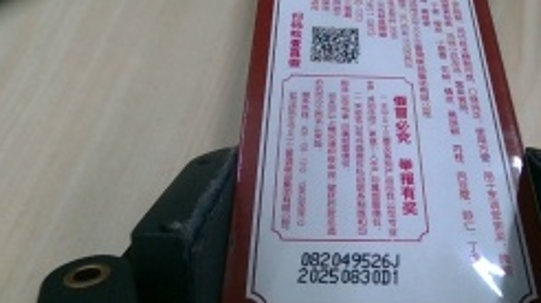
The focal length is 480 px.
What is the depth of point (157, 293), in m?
0.062
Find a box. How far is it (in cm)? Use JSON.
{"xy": [388, 257], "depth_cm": 7.3}
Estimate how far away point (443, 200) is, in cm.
7.9
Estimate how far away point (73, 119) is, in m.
0.137
